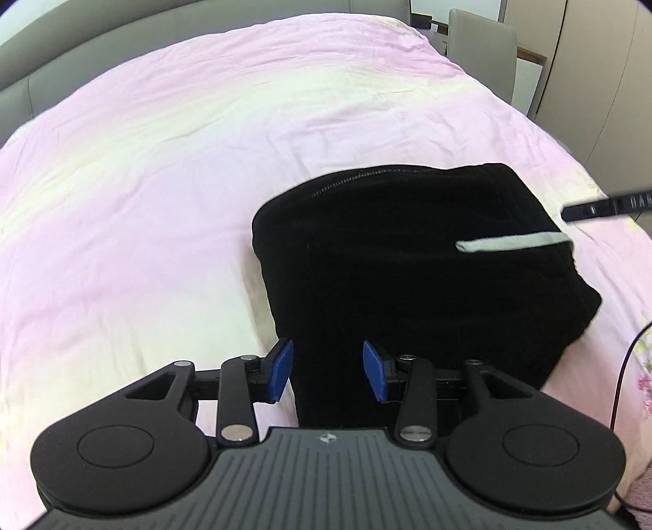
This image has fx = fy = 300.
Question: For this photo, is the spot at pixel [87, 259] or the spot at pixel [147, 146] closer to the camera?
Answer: spot at pixel [87, 259]

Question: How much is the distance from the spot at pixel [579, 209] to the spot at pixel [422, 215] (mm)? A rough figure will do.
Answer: 160

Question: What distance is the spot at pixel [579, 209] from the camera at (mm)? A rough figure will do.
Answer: 204

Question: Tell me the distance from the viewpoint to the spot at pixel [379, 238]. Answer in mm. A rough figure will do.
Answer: 235

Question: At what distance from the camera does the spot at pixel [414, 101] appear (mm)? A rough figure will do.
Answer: 547

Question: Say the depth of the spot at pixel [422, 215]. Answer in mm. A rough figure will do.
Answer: 262

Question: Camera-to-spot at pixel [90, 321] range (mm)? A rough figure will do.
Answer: 248

